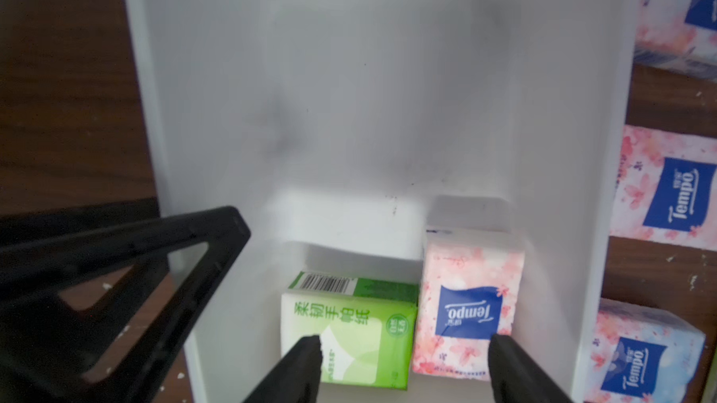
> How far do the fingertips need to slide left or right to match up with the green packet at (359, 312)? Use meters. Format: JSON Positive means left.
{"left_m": 0.021}
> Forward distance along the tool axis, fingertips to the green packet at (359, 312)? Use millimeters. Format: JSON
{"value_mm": 41}
